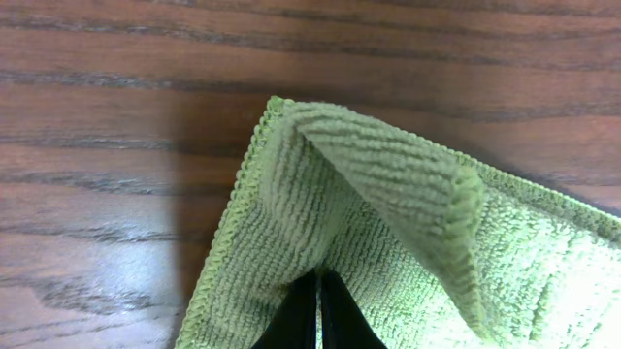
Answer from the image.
From this vantage point, how far off is pixel (437, 205), in inches? Round it.
Answer:
3 inches
What's the distance to pixel (289, 142) from the camera position, in inches? Round it.
Answer:
3 inches
Compute the depth of pixel (118, 276) in camera coordinates. In inches, please. Round it.
Answer:
3 inches
distance from pixel (437, 205) to pixel (149, 127), in inches? Round it.
Answer:
3 inches
Tell me the distance from the viewpoint to pixel (398, 230). In inches, please. Round it.
Answer:
4 inches
What is the distance between pixel (365, 59) and pixel (118, 276), measured point to point, in inches? Round it.
Answer:
4 inches
How far is pixel (149, 127) from me, looking through this camera, in inches? Round it.
Answer:
3 inches
